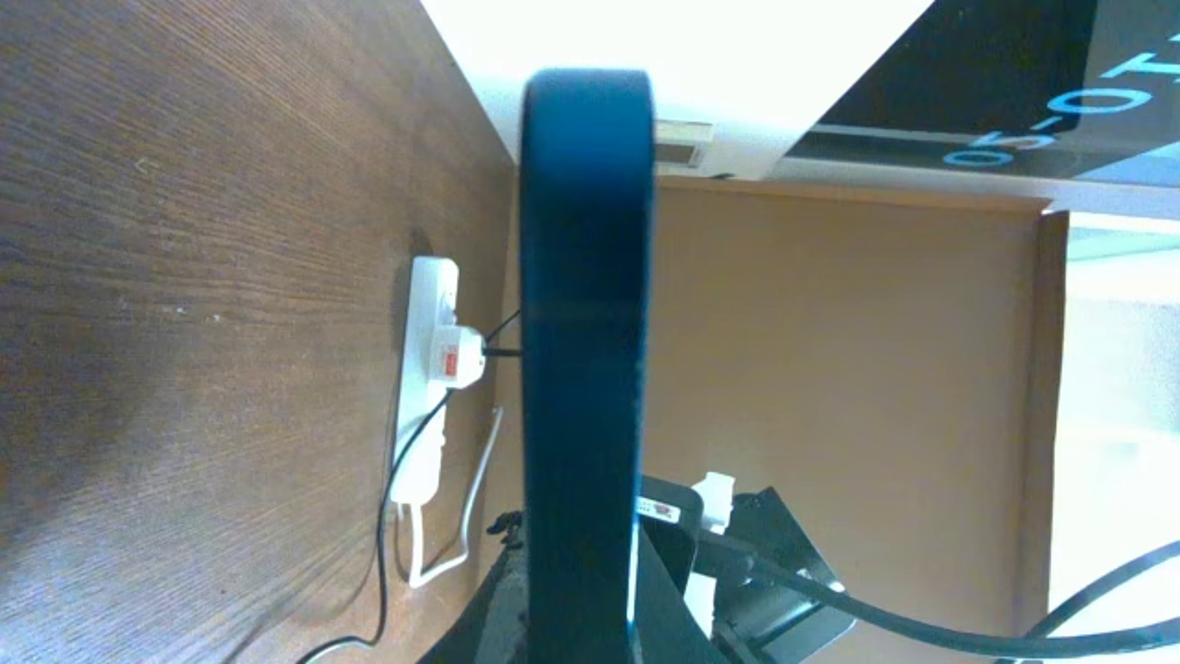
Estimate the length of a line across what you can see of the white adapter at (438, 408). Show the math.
True span ≈ 20.9 cm
Edge pixels: (429, 499), (453, 260)
Apparent span = sqrt((453 - 429)^2 + (499 - 260)^2) = 240 px
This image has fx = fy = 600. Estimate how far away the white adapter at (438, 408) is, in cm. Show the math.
Distance from the camera = focal length * true span / apparent span = 600 * 20.9 / 240 = 52.2 cm
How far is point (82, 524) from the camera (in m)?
0.198
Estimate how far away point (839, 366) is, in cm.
88.5
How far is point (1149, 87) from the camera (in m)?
0.607
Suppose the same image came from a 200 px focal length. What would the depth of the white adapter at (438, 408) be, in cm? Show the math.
Distance from the camera = focal length * true span / apparent span = 200 * 20.9 / 240 = 17.4 cm
